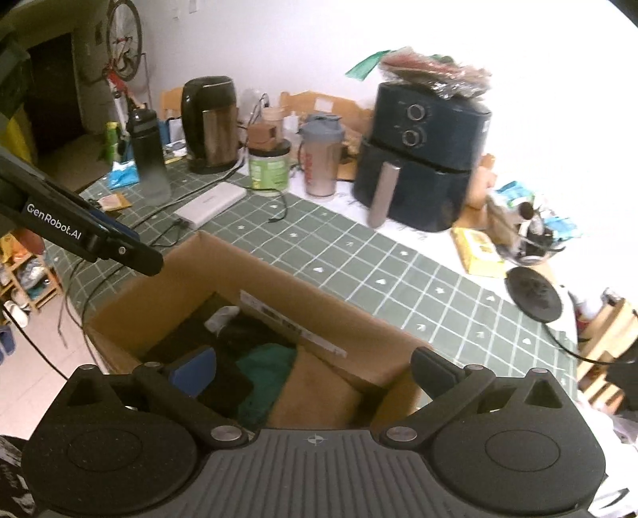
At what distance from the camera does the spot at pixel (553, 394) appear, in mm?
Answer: The camera is 64 mm from the spot at pixel (553, 394).
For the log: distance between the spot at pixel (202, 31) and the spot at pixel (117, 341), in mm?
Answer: Close to 1615 mm.
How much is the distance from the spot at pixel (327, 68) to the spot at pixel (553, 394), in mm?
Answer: approx 1138 mm
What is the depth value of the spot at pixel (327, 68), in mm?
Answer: Close to 887 mm.
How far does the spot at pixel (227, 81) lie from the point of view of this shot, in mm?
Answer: It's about 633 mm away.
